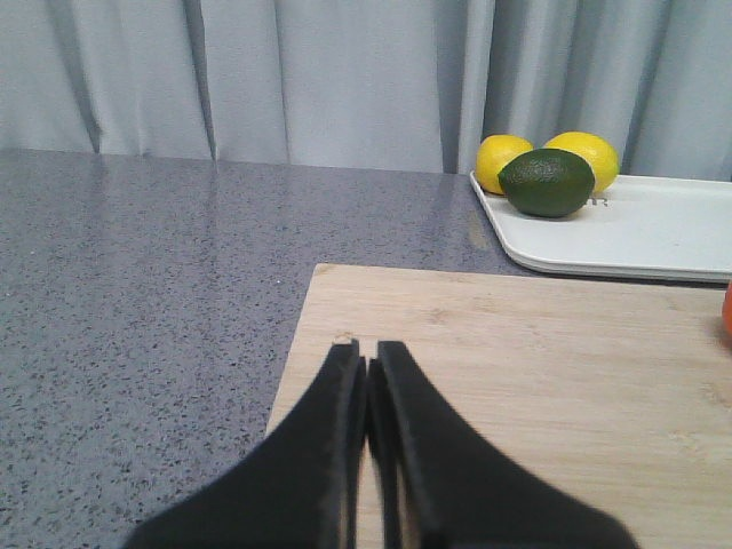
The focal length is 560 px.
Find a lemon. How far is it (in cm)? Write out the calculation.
Pixel: (499, 149)
Endpoints: (481, 186), (513, 135)
Size in pixels = √((513 - 481)² + (186 - 135)²) = 60 px
True size ≈ 6.1 cm
Depth = focal length × true size / size in pixels = 560 × 6.1 / 60 = 56.9 cm
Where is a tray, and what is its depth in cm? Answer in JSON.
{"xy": [652, 228], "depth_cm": 52.8}
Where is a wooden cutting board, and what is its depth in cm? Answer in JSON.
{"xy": [598, 382], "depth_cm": 27.7}
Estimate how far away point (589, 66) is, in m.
0.668
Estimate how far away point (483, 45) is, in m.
0.636
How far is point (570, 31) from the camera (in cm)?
66.5
